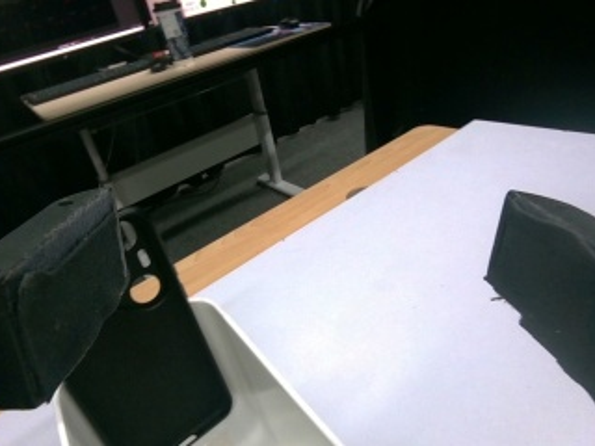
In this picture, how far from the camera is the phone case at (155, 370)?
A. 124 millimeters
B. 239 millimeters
B
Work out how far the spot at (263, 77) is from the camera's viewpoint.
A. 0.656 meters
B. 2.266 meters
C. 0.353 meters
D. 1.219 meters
B
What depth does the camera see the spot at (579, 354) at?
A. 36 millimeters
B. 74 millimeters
B
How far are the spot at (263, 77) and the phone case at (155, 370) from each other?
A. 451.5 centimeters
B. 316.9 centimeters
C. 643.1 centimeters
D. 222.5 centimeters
D
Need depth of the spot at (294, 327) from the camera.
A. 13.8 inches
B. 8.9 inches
A
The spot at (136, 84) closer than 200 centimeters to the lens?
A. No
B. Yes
B
